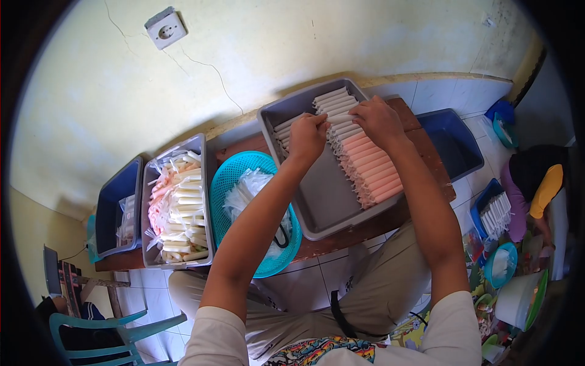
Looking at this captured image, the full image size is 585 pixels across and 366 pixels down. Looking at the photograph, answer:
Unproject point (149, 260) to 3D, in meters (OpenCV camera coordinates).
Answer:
(-0.456, 0.220, 0.420)

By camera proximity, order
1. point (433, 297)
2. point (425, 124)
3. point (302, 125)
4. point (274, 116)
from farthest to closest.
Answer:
point (425, 124) > point (274, 116) > point (302, 125) > point (433, 297)

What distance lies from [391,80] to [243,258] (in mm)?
736

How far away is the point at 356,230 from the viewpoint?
1.555 feet

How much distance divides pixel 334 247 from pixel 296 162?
10.14 inches

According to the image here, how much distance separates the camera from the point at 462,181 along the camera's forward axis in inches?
27.33

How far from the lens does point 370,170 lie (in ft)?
1.36

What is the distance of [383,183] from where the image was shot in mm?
392

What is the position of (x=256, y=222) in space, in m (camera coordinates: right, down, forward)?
(-0.063, 0.053, 0.297)

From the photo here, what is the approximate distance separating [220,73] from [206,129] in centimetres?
24.1

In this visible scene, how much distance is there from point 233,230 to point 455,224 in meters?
0.39

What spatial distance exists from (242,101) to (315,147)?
1.143 feet

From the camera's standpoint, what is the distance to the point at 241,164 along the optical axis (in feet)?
1.65

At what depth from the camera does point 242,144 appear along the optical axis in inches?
24.93

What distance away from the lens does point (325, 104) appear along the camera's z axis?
49.9 cm

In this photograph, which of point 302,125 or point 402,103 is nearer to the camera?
point 302,125

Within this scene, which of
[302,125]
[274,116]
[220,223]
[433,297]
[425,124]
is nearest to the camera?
[433,297]

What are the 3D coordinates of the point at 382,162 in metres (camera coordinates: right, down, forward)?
(0.206, -0.066, 0.403)

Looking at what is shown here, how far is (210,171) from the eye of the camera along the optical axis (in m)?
0.61

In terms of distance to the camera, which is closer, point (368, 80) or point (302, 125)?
point (302, 125)

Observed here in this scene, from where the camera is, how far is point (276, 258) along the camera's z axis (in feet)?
1.41

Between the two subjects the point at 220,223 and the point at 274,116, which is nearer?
the point at 220,223

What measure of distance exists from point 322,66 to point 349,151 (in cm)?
30.1
